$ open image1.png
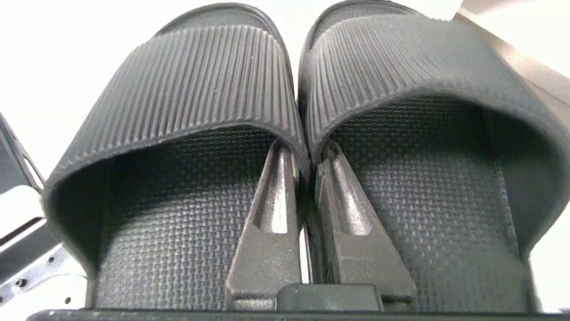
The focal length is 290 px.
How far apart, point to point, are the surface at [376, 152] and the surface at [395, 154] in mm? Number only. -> 9
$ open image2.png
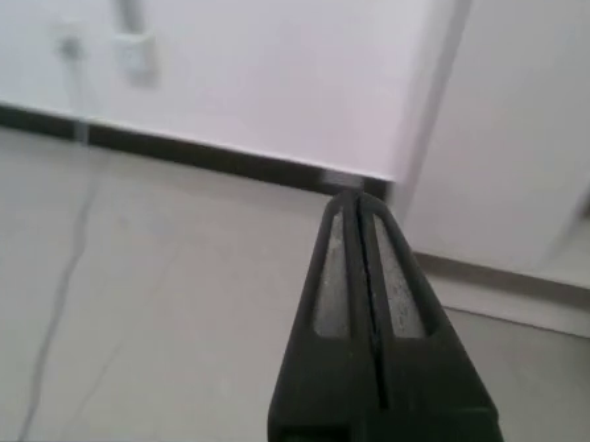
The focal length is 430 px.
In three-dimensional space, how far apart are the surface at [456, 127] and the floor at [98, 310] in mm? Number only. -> 576
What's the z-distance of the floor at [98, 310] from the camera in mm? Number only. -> 669
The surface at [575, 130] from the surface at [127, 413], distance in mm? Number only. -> 646
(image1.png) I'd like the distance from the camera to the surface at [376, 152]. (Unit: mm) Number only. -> 123
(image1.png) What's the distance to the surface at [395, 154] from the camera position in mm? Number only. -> 124
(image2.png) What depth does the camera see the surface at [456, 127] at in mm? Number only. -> 477
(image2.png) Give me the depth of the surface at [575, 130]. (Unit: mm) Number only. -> 447
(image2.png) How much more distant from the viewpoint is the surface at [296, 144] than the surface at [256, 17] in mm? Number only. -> 132
